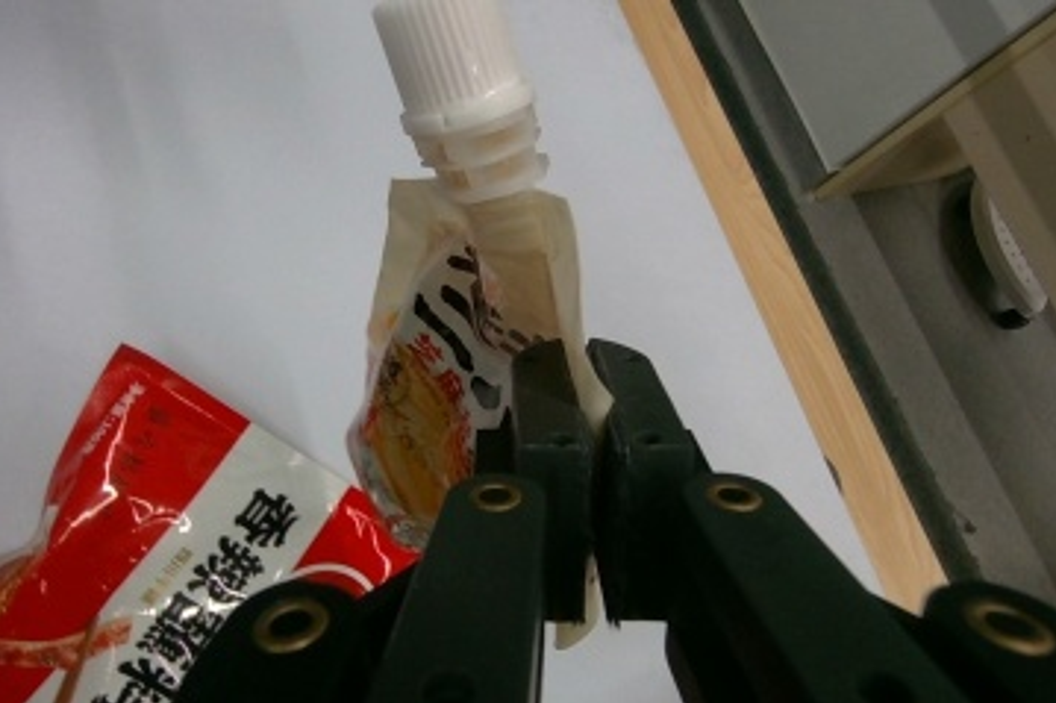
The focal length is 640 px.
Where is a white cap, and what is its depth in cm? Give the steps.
Pixel: (463, 83)
Edge pixels: (395, 73), (511, 41)
Apparent span = √((511 − 395)² + (73 − 41)²) = 120 px
Real span ≈ 1.6 cm
Distance from the camera = focal length × real span / apparent span = 640 × 1.6 / 120 = 8.5 cm
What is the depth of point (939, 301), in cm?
157.8
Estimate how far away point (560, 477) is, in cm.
7.8
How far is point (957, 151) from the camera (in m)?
1.562
